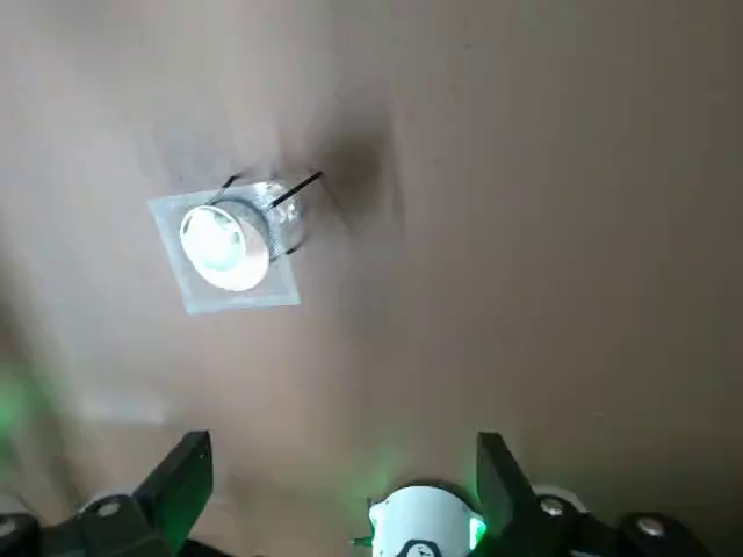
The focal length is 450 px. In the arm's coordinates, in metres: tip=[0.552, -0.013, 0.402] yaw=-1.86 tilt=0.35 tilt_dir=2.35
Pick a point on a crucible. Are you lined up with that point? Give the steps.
Crucible: at (226, 244)
Where the gripper would land: (427, 187)
Gap right in the picture ≈ -0.184 m
Gap up in the picture ≈ -0.033 m
Picture right, in the arm's axes = (cos(yaw), sin(yaw)) = (cos(-1.86), sin(-1.86)) = (-0.285, -0.958)
Picture up, in the arm's axes = (-sin(yaw), cos(yaw)) = (0.958, -0.285)
Move = gap right * picture right + gap up * picture up = -0.184 * (-0.285, -0.958) + (-0.033) * (0.958, -0.285) = (0.021, 0.186) m
New position = tip + move = (0.552, -0.013) + (0.021, 0.186) = (0.573, 0.173) m
Length of the move = sqrt(0.021^2 + 0.186^2) = 0.187 m
Lined up (within 0.02 m)? 0.187 >= 0.02, so no
